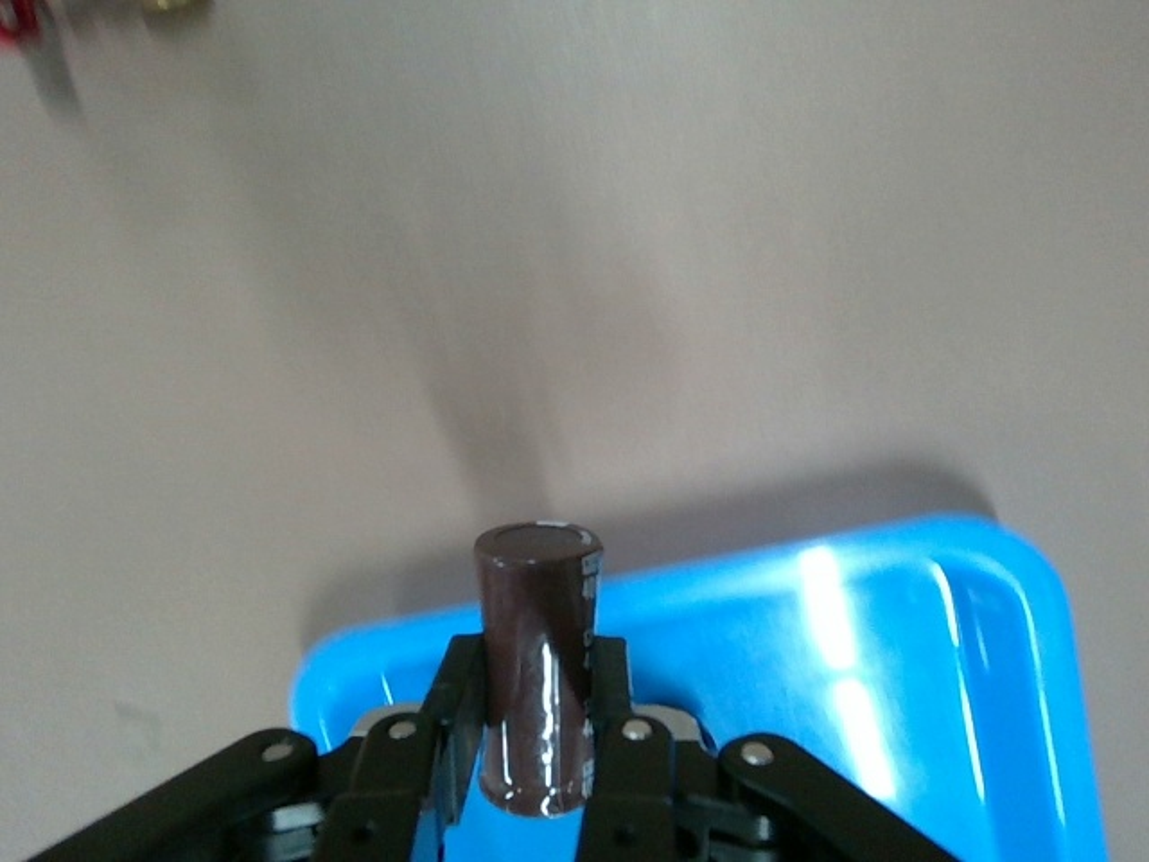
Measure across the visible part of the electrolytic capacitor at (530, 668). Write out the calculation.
Physical size ~ 2.2 cm
Edge pixels: (487, 668), (589, 668)
Apparent size = 589 - 487 = 102 px
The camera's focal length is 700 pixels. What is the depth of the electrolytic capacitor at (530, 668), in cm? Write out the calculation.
Distance = focal length * physical size / apparent size = 700 * 2.2 / 102 = 15.1 cm
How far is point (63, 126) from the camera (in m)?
0.250
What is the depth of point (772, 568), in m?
0.216
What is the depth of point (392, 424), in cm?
25.6
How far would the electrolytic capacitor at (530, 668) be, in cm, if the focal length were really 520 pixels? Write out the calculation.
Distance = focal length * physical size / apparent size = 520 * 2.2 / 102 = 11.2 cm
